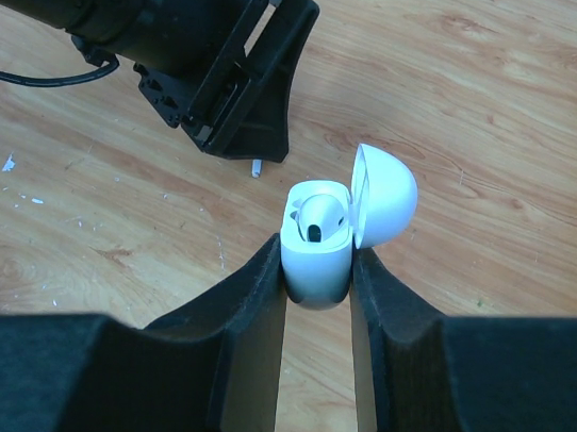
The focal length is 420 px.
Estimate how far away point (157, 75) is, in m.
0.231
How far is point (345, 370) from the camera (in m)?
0.255
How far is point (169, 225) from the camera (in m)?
0.291
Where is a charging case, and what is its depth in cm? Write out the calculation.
Location: (379, 202)
Edge pixels: (286, 279), (393, 156)
Apparent size = √((393 - 286)² + (279 - 156)²) = 163 px
Physical size ≈ 4.6 cm
Distance = focal length · physical size / apparent size = 420 · 4.6 / 163 = 11.9 cm
